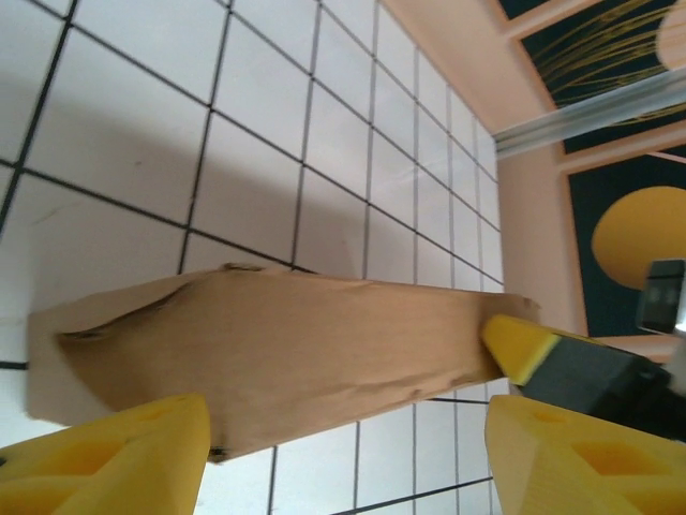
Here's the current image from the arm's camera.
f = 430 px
Is the spot at pixel <130, 89> nearer to the camera than the spot at pixel <158, 436>, or the other way round? Answer in JSON.
=> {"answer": "spot at pixel <158, 436>"}
Is the spot at pixel <89, 212> nearer to the camera than the spot at pixel <301, 151>, or the other way round? Answer in JSON.
=> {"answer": "spot at pixel <89, 212>"}
Is the spot at pixel <157, 109> nearer to the camera than the spot at pixel <368, 349>, or the other way round? Answer in JSON.
=> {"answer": "spot at pixel <368, 349>"}
What's the camera depth reading for the spot at pixel <182, 87>? Use inches. Answer in JSON.
=> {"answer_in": 12.2}
Say how far the spot at pixel <89, 212> is from the spot at pixel <368, 349>. Use inches. Answer in JSON.
=> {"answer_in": 7.4}
